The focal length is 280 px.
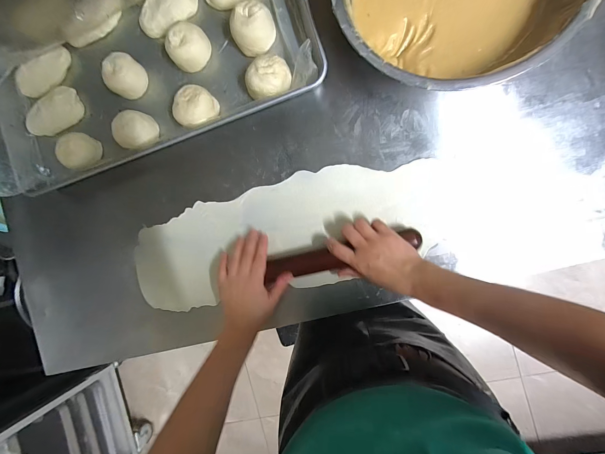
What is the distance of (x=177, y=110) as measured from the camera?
46.3cm

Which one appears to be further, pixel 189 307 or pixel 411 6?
pixel 189 307

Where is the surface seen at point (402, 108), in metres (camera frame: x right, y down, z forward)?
(0.159, -0.189, 0.453)

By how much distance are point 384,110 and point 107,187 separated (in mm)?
632

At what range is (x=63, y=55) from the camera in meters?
0.534

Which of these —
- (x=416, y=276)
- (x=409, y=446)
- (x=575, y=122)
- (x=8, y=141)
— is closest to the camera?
(x=409, y=446)

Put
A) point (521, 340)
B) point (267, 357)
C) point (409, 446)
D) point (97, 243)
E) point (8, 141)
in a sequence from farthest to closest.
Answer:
point (267, 357), point (97, 243), point (8, 141), point (521, 340), point (409, 446)

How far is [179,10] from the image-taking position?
48.2 centimetres

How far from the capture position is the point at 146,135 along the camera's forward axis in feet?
1.623

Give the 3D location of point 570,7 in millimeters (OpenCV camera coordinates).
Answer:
(325, -267, 344)

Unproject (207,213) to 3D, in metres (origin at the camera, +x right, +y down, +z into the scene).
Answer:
(-0.170, -0.024, 0.509)

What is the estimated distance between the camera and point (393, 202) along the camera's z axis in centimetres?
45.8

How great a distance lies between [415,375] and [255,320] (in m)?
0.229

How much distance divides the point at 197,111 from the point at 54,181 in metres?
0.343

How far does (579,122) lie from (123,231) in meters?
0.934

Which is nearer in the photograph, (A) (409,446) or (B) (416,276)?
(A) (409,446)

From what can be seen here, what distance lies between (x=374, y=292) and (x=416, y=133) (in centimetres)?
26.5

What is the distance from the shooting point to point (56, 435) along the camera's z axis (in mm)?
1138

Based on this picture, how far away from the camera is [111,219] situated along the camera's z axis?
0.699 meters

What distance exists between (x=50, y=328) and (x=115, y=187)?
0.337 metres

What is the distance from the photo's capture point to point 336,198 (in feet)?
1.543

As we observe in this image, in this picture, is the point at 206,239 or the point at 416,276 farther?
the point at 206,239

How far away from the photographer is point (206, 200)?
507 mm
